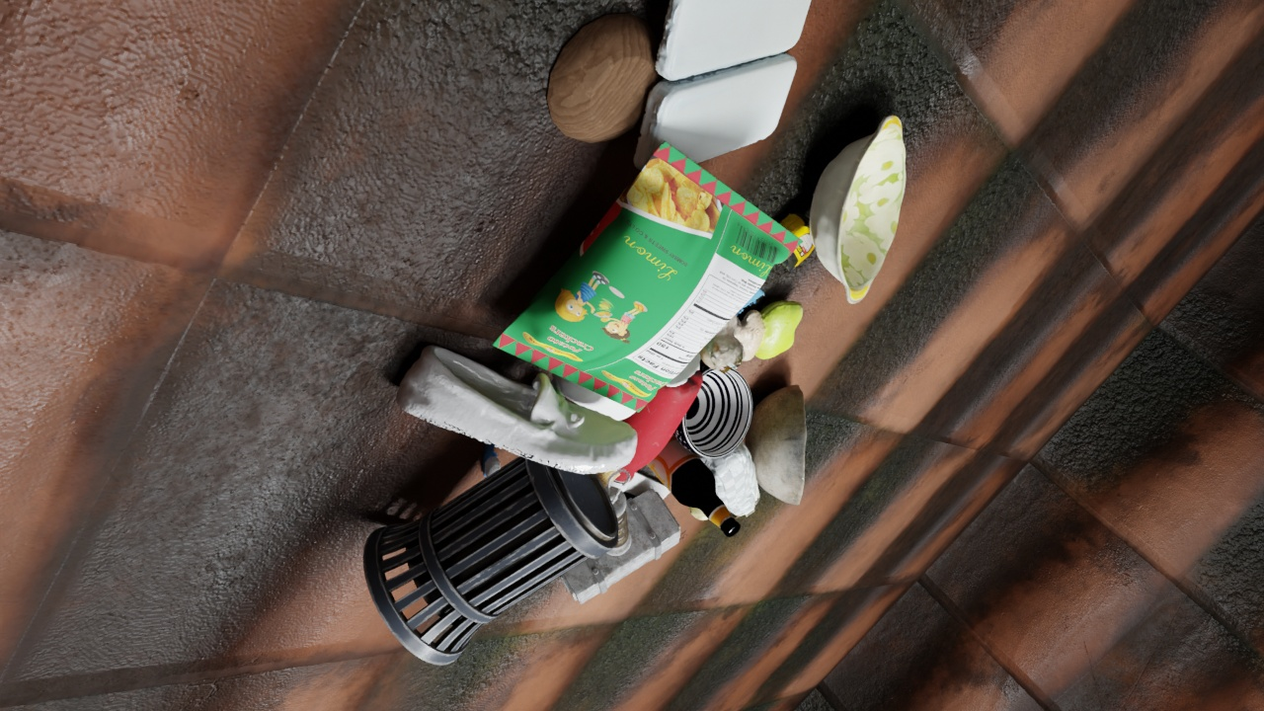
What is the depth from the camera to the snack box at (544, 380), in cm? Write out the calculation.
Edge pixels: (535, 381), (608, 484)
Physical size across the line of sight ≈ 14.9 cm
Size in pixels = √((608 - 535)² + (484 - 381)²) = 126 px
Focal length ≈ 910 px
Distance from the camera = focal length · physical size / size in pixels = 910 · 14.9 / 126 = 107.6 cm
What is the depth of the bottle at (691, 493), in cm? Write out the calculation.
Edge pixels: (659, 454), (740, 527)
Physical size across the line of sight ≈ 14.4 cm
Size in pixels = √((740 - 659)² + (527 - 454)²) = 109 px
Distance from the camera = focal length · physical size / size in pixels = 910 · 14.4 / 109 = 120.2 cm
